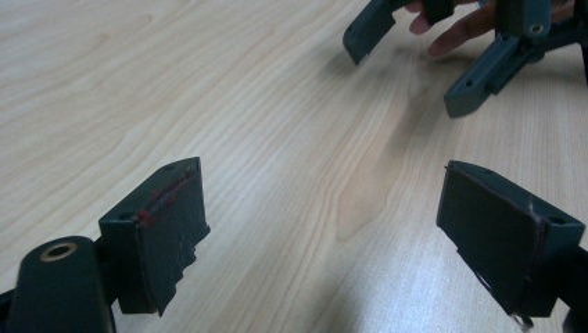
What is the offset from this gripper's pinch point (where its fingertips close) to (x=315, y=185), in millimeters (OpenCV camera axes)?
(1, 3, 46)

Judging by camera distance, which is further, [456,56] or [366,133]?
[456,56]

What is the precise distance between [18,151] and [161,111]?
0.073 metres

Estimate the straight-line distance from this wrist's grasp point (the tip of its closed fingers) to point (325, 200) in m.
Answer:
0.043

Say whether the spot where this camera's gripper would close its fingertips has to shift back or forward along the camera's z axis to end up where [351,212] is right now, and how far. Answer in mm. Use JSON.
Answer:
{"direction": "forward", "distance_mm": 37}

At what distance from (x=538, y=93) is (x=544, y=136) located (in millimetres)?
56

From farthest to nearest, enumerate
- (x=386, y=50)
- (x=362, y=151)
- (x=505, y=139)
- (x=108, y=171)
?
(x=386, y=50)
(x=505, y=139)
(x=362, y=151)
(x=108, y=171)

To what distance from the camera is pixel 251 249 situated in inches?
5.23

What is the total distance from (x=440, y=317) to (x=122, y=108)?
199 millimetres

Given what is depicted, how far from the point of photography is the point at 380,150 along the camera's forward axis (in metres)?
0.180

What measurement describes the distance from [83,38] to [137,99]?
8.8 centimetres

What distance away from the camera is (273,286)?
12.3 centimetres

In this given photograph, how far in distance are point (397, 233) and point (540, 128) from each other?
152 mm

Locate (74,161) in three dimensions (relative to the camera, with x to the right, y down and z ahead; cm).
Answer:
(-11.2, -0.2, 15.3)

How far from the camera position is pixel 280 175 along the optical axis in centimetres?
16.1

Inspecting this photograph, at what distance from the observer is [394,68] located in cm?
24.0

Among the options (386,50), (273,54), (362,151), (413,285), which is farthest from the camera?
(386,50)

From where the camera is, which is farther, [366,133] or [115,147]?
[366,133]

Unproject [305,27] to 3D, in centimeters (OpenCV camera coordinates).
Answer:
(1.2, -12.4, 26.8)

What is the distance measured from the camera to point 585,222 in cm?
16.1

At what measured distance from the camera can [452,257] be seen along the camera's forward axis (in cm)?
14.0

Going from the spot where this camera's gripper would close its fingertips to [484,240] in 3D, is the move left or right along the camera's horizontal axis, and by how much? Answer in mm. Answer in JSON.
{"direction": "right", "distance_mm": 34}

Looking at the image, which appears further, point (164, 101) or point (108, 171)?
point (164, 101)

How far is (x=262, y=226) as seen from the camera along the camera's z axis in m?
0.140

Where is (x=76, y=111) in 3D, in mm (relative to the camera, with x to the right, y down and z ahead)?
(-127, -32, 175)

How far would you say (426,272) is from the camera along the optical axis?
5.26 inches

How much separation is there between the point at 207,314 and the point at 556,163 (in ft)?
0.724
